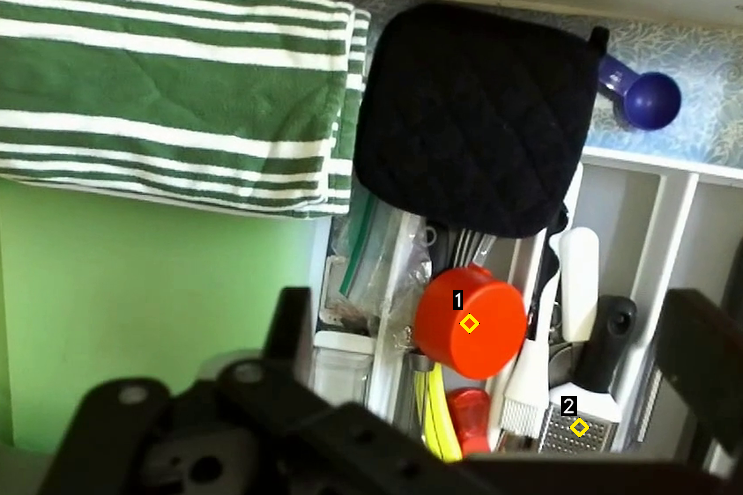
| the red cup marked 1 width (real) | 0.091 m |
